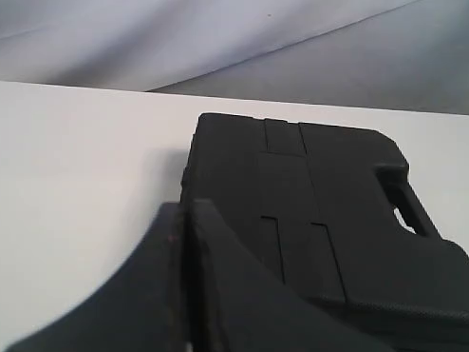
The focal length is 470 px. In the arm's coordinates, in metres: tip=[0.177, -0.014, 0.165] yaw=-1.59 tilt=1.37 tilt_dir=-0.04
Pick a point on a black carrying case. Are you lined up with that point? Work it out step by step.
Black carrying case: at (326, 226)
Where the gripper would land, going straight down: below the image
Offset right in the image ≈ 0.125 m
Offset up in the image ≈ 0.181 m
Image right, in the arm's axes = (cos(yaw), sin(yaw)) = (cos(-1.59), sin(-1.59)) = (-0.019, -1.000)
Image up, in the arm's axes = (-sin(yaw), cos(yaw)) = (1.000, -0.019)
Move = offset right × image right + offset up × image up = 0.125 × (-0.019, -1.000) + 0.181 × (1.000, -0.019) = (0.179, -0.128) m
New position = tip + move = (0.177, -0.014) + (0.179, -0.128) = (0.356, -0.142) m
Distance to move = √(0.179² + (-0.128)²) = 0.220 m
Lined up (within 0.02 m)? 0.220 ≥ 0.02, so no
